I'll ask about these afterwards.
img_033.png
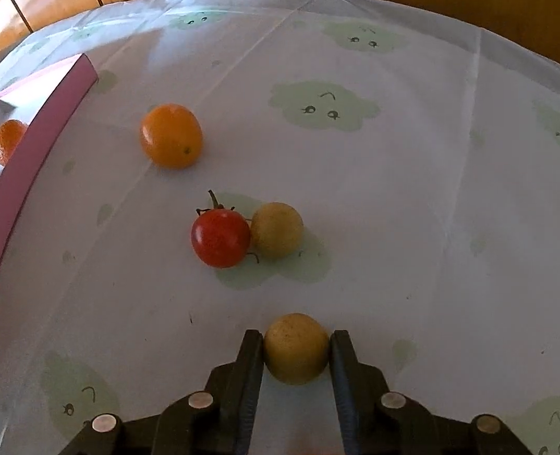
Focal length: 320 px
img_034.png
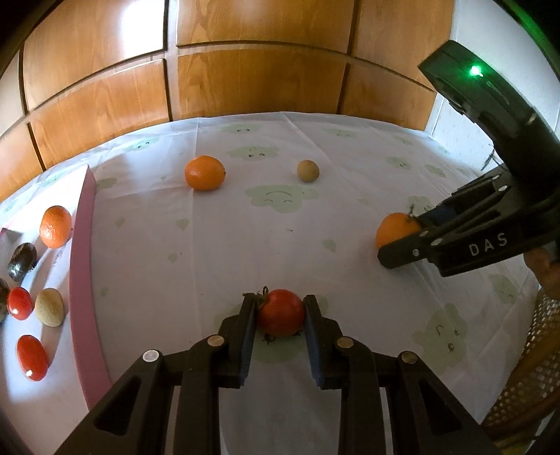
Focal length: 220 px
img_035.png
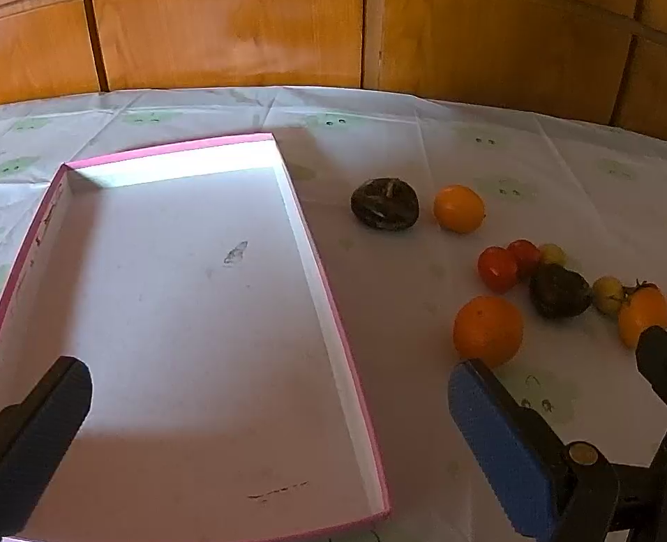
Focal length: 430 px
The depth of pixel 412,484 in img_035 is eighteen centimetres.
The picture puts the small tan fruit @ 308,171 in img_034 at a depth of twenty-one centimetres.
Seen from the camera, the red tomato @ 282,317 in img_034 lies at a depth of ten centimetres.
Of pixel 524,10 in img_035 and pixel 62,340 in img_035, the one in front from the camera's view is pixel 62,340 in img_035.
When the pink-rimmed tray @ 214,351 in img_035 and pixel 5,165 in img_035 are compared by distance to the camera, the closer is the pink-rimmed tray @ 214,351 in img_035.
